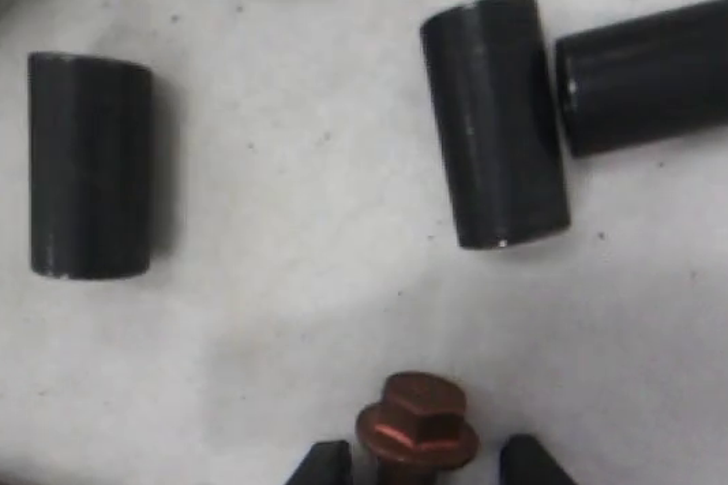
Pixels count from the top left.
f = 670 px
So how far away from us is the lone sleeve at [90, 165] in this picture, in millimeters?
About 96 millimetres
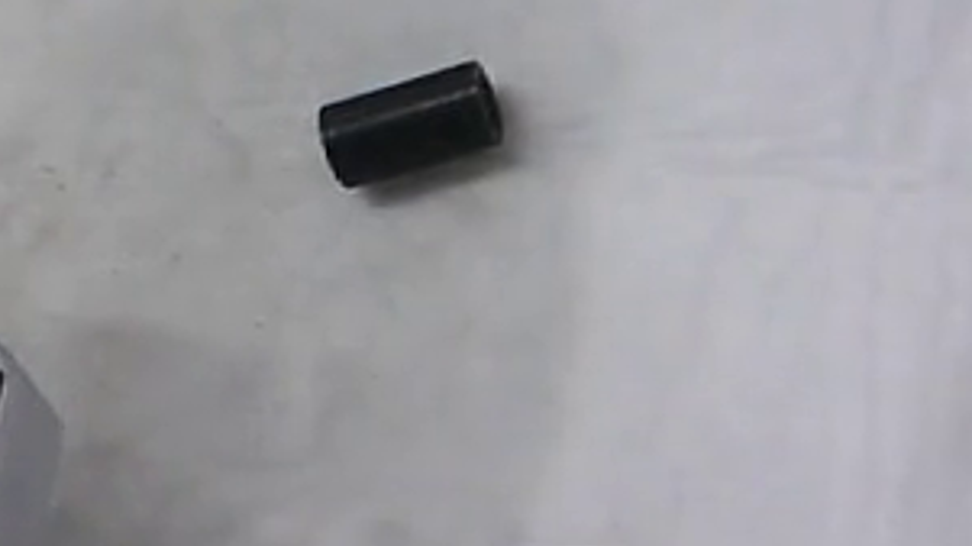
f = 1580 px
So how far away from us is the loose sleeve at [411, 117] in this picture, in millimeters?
About 311 millimetres
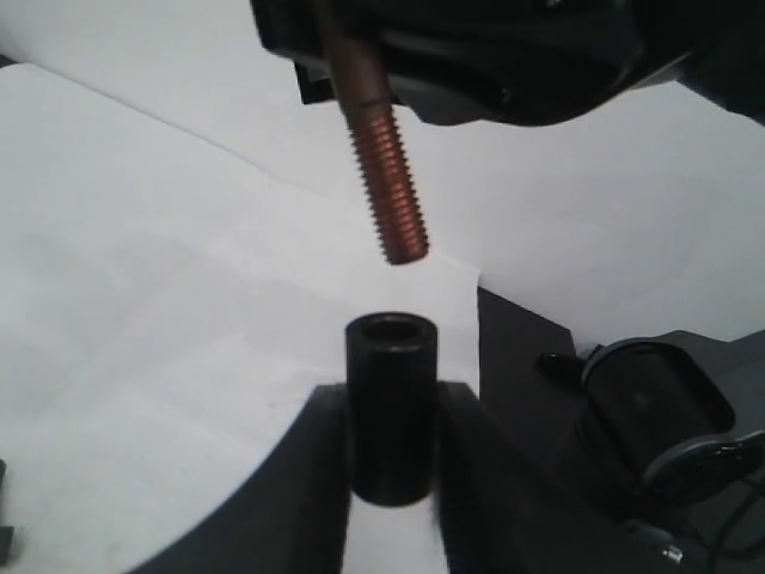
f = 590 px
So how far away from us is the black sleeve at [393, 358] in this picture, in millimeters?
About 100 millimetres
